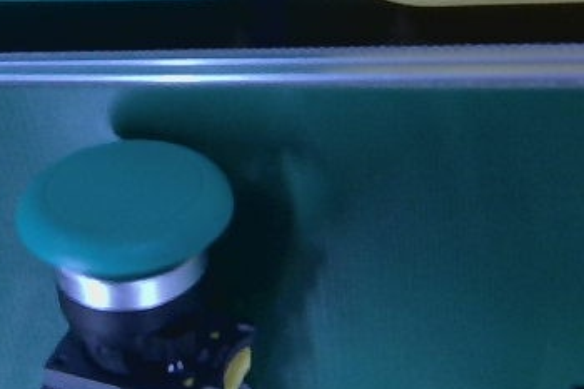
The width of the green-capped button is 4.0 cm.
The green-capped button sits 14.5 cm from the camera.
